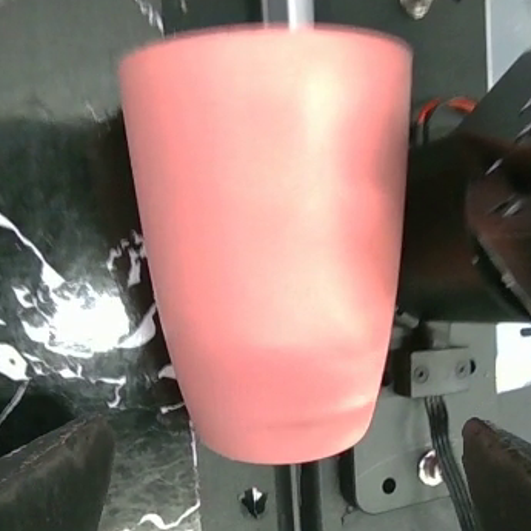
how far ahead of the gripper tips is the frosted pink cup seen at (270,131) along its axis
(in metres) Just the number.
0.041
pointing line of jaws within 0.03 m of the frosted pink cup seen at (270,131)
no
